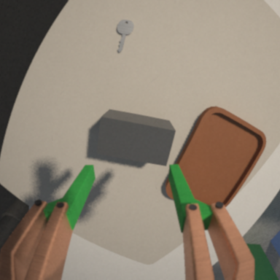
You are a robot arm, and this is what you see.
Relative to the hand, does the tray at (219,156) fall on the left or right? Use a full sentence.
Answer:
Compared with the jaws, the tray is off to the right.
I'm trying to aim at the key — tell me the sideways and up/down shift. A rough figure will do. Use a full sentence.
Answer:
Along its own axes, the gripper should go toward the key by 1 inch to the left and 6 inches up.
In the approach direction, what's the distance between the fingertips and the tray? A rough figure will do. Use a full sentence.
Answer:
Counting only the direction the gripper points, the tray is ahead of the jaw tips by 5 inches.
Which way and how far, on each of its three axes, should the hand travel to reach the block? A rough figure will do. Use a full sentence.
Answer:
The fingertips will meet the block after a gripper-frame move of 0 inches to the right, 0 inches up and 3 inches forward.
